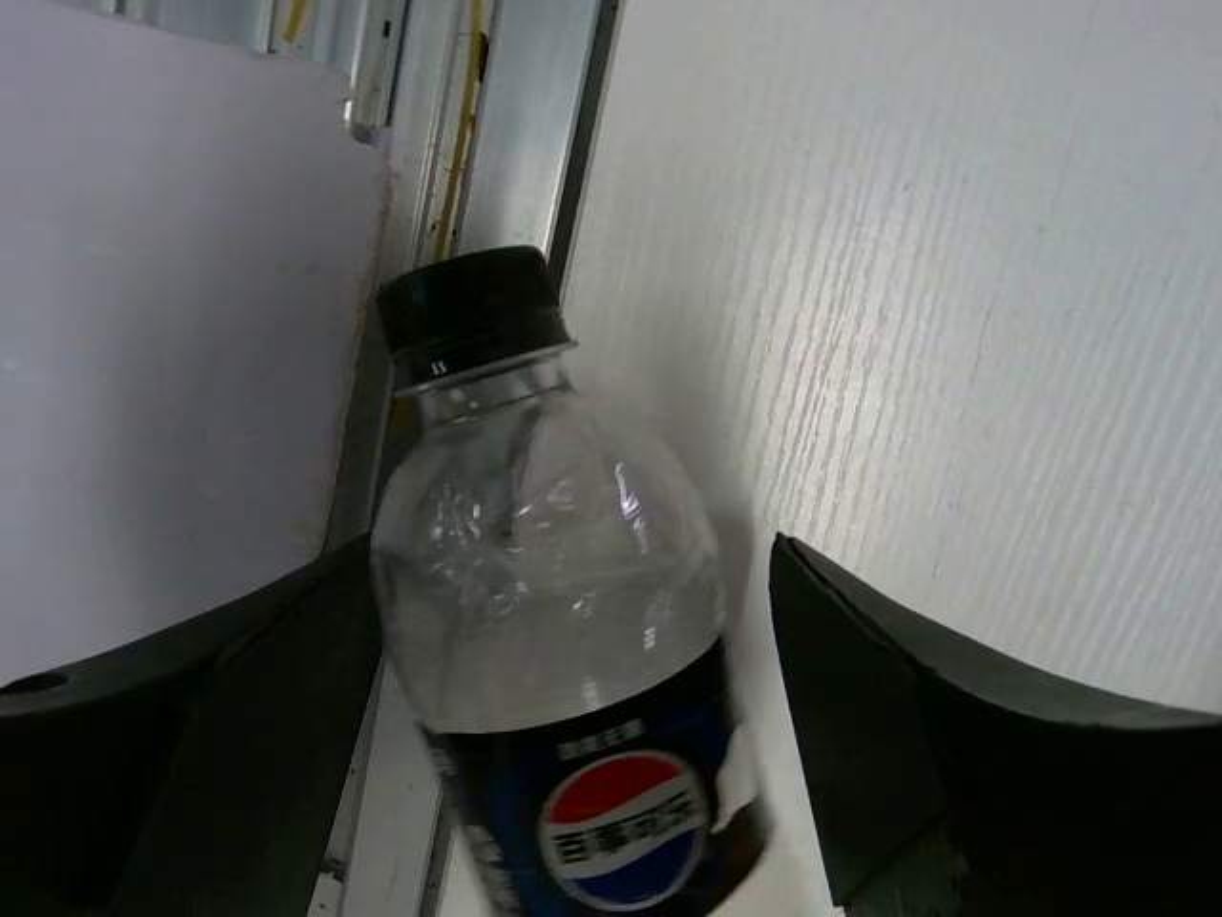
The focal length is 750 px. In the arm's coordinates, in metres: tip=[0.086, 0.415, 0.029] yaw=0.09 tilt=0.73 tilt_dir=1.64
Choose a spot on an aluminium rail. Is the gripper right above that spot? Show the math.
Aluminium rail: at (516, 153)
Spot straight below the gripper: (579, 553)
Offset right in the picture: about -0.013 m
Offset up in the picture: about 0.077 m
Picture right, in the arm's axes = (cos(yaw), sin(yaw)) = (cos(0.09), sin(0.09)) = (0.996, 0.090)
Picture up, in the arm's axes = (-sin(yaw), cos(yaw)) = (-0.090, 0.996)
Move = offset right * picture right + offset up * picture up = -0.013 * (0.996, 0.090) + 0.077 * (-0.090, 0.996) = (-0.020, 0.076) m
New position = tip + move = (0.086, 0.415) + (-0.020, 0.076) = (0.066, 0.491) m
Length of the move = sqrt((-0.020)^2 + 0.076^2) = 0.079 m
Lined up (within 0.02 m)? 0.079 >= 0.02, so no
